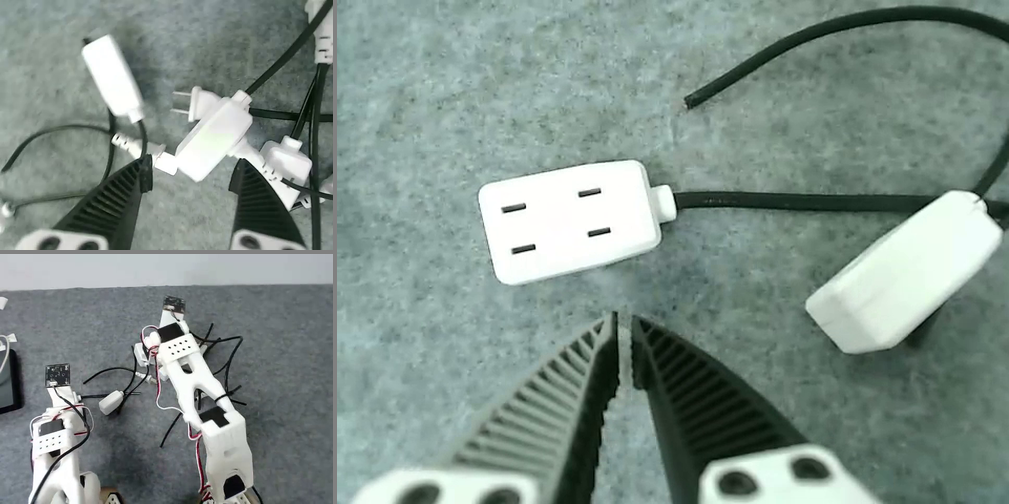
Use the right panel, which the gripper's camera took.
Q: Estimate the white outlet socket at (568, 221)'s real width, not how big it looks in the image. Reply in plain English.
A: The physical width of the white outlet socket at (568, 221) comes out to 29 millimetres.
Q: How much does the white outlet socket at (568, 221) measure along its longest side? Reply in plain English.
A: Measured along its longest side, the white outlet socket at (568, 221) is about 56 millimetres.
